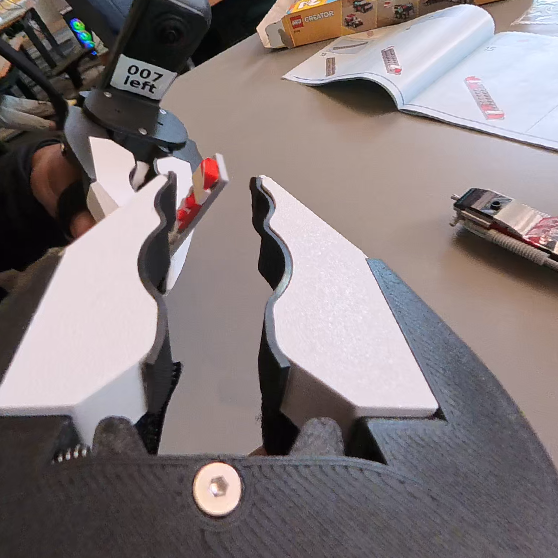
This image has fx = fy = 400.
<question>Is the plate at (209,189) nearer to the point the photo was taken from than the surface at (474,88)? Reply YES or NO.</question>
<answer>YES</answer>
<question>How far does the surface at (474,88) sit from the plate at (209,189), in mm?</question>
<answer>294</answer>
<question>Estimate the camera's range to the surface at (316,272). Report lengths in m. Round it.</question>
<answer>0.09</answer>
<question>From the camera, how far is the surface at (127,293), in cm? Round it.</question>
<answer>8</answer>
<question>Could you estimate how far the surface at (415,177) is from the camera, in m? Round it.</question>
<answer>0.31</answer>
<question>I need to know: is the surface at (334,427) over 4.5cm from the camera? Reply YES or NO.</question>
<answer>YES</answer>
